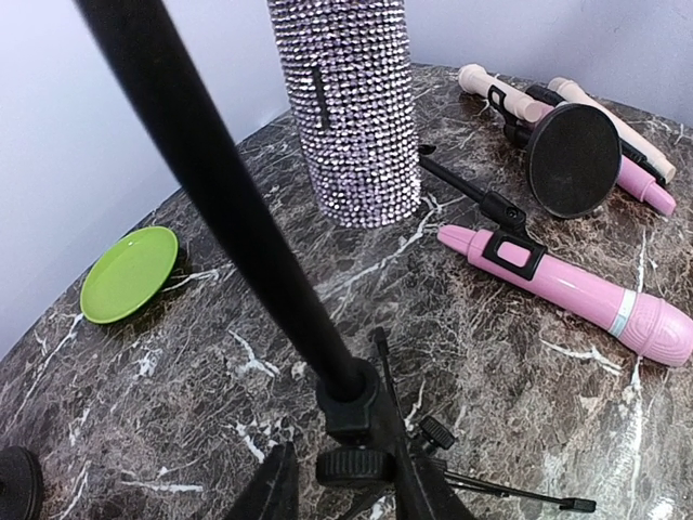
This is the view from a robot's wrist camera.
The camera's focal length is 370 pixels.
How much further along its pointing direction must the tool tip go to reach the level of the microphone at pixel 641,320? Answer in a sentence.
Answer: Along the gripper's pointing direction, the microphone at pixel 641,320 lies ahead of the fingertips by 10.2 centimeters.
Before grasping the microphone at pixel 641,320, does the gripper need to go left? Return a boolean.
Answer: false
